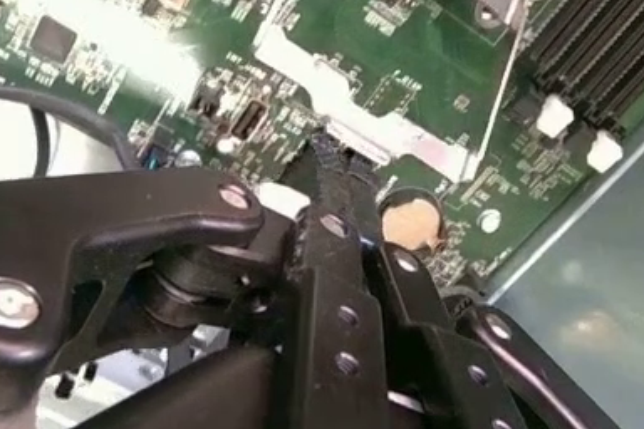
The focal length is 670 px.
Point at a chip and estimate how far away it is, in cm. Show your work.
Location: (54, 39)
Endpoints: (34, 30), (72, 49)
Size in pixels = √((72 − 34)² + (49 − 30)²) = 42 px
Real size ≈ 1.1 cm
Distance from the camera = focal length × real size / size in pixels = 670 × 1.1 / 42 = 17.5 cm
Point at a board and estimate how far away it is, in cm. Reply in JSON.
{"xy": [374, 5], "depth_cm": 18.6}
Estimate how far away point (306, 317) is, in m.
0.089
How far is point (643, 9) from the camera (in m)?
0.186
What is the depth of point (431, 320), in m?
0.113
